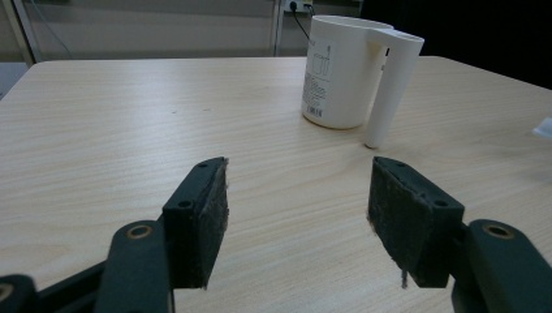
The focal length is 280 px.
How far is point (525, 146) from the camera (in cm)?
29.5
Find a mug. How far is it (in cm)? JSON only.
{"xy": [362, 55], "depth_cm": 23.5}
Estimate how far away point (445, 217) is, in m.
0.067
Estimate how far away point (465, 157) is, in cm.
26.2
